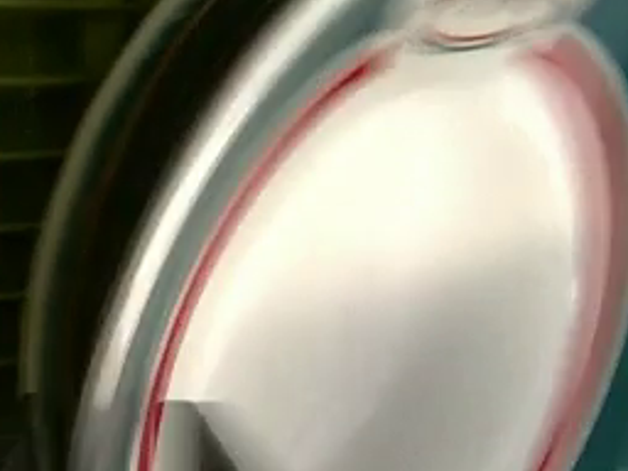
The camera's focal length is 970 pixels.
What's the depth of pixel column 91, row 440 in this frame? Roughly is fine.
approximately 14 cm
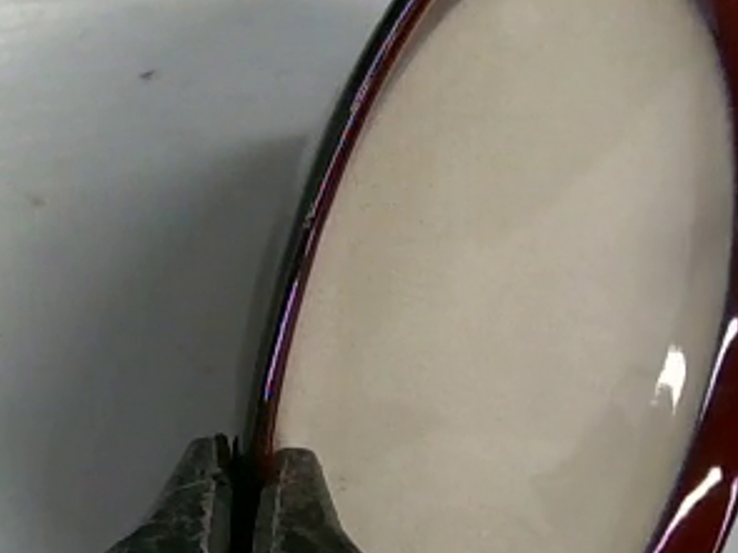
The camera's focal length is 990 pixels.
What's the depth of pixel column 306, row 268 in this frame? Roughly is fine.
approximately 13 cm
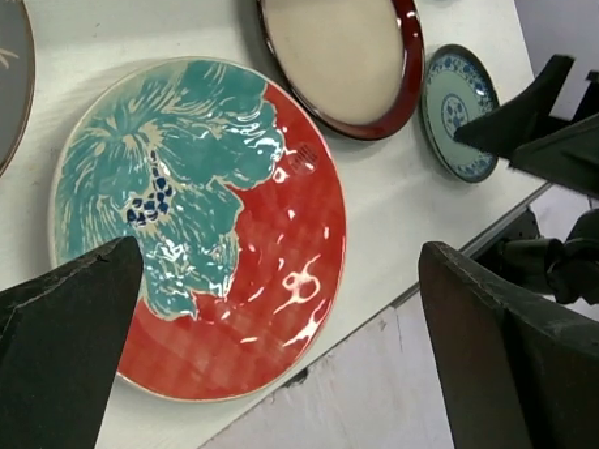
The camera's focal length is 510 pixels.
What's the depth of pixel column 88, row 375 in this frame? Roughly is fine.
approximately 12 cm
